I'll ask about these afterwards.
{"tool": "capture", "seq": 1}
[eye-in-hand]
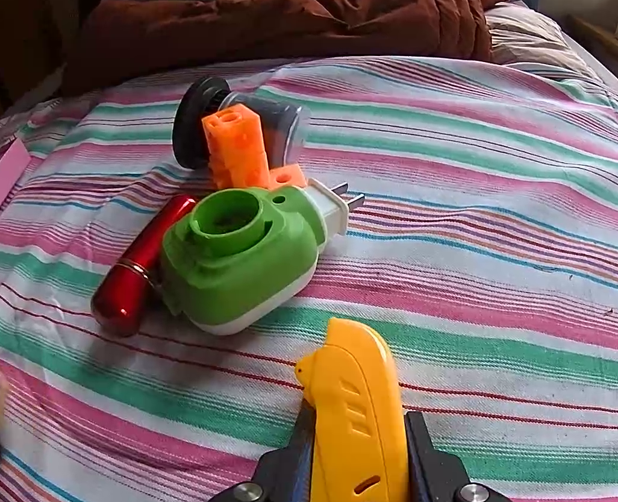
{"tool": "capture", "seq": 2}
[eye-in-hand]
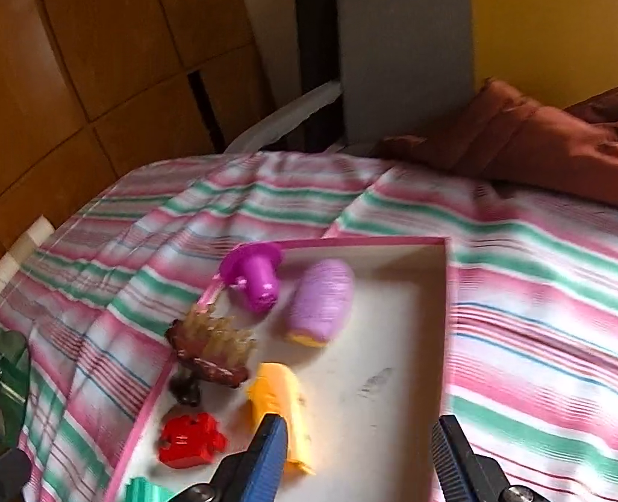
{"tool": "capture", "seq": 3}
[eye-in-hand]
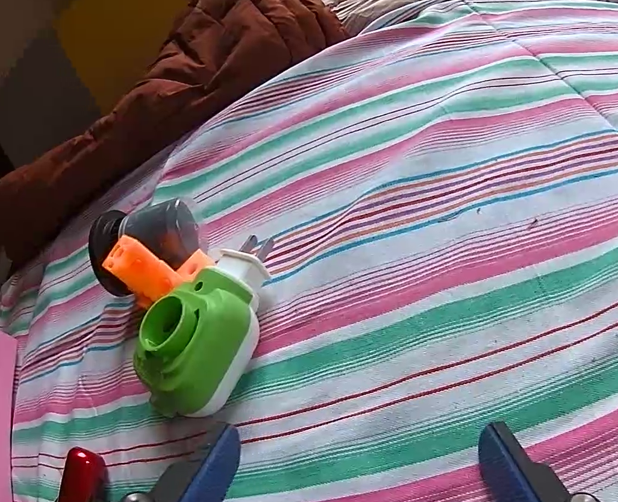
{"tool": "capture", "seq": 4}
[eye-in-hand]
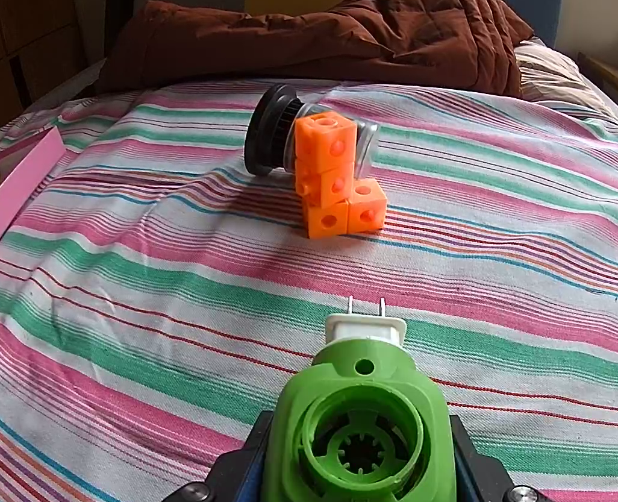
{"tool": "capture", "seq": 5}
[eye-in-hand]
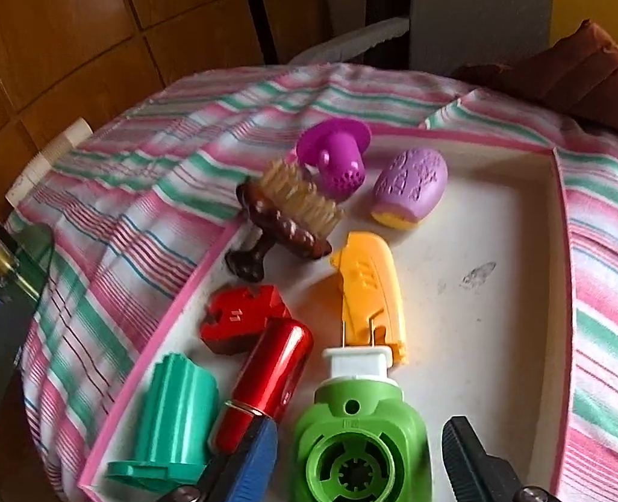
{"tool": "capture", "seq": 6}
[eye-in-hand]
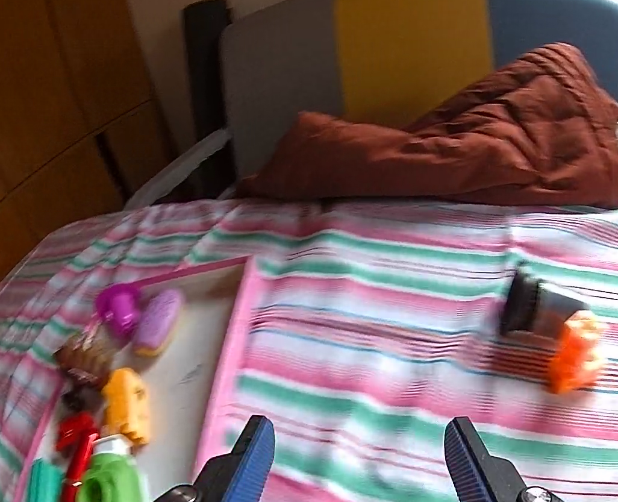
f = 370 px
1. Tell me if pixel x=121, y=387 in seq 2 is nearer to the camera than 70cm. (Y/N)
Y
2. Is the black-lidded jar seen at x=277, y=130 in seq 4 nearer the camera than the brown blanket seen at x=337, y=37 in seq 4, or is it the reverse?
The black-lidded jar sits closer.
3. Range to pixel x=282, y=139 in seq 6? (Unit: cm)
43.3cm from the camera.
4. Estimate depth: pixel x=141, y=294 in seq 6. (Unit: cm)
37.8cm or so.
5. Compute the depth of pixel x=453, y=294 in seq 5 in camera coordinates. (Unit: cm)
18.4cm, roughly.
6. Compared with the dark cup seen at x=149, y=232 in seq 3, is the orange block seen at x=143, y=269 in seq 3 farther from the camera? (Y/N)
N
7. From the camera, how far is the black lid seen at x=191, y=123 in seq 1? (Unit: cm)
Close to 18.8cm.
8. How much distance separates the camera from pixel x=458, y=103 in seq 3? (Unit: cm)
It's about 21.9cm away.
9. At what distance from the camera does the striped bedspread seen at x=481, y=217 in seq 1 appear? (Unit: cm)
Estimated at 17.7cm.
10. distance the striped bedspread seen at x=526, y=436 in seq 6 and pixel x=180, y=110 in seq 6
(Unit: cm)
Approximately 163.5cm.
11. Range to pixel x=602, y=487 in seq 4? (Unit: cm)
Depth: 8.2cm.
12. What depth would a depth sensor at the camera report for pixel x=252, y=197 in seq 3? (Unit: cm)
It's about 24.4cm away.
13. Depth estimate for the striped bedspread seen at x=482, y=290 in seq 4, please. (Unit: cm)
The depth is 15.6cm.
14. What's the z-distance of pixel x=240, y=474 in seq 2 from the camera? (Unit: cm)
About 7.9cm from the camera.
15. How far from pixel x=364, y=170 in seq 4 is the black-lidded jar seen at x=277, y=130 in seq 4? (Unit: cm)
Best guess: 5.7cm.
